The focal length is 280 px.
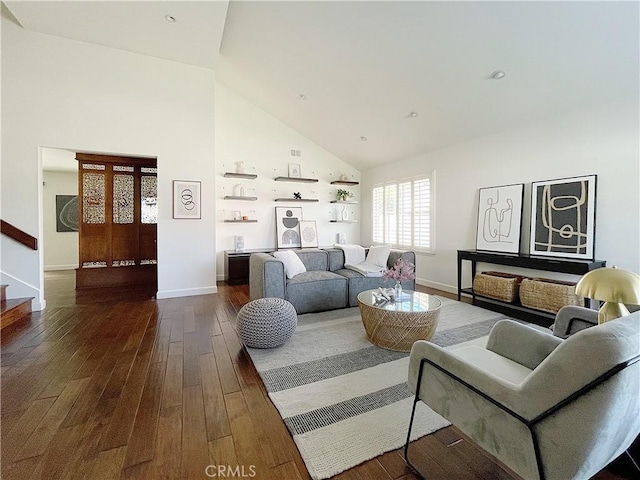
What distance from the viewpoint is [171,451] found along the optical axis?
149 cm

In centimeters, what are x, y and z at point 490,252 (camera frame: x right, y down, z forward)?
(256, 19, 420)

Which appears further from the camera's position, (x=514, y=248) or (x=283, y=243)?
(x=283, y=243)

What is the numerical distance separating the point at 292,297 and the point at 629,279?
3031 millimetres

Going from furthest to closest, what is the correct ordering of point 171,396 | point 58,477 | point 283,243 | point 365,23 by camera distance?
point 283,243
point 365,23
point 171,396
point 58,477

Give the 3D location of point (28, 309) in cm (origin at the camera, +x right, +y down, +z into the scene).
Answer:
(-379, 90, 363)

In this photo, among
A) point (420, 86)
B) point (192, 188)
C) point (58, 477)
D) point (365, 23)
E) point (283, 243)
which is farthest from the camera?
point (283, 243)

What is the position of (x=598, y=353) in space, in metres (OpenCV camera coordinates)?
(0.89, 0.36, 0.90)

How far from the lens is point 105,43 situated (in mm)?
4020

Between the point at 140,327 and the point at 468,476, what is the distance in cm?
336

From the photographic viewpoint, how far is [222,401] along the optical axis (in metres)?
1.92

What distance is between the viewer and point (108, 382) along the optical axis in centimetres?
212

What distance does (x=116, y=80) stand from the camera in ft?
13.7

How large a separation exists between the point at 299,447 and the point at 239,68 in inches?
210

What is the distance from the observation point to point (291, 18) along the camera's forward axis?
332 centimetres

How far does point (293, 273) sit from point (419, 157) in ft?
11.6

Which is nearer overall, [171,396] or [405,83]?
[171,396]

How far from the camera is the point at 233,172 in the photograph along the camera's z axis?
5.72 meters

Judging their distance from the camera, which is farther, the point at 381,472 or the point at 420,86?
the point at 420,86

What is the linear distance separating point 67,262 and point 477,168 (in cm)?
952

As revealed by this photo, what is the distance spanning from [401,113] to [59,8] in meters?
4.60

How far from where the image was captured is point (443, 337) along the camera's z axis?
9.70 feet

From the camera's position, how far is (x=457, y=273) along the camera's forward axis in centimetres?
468
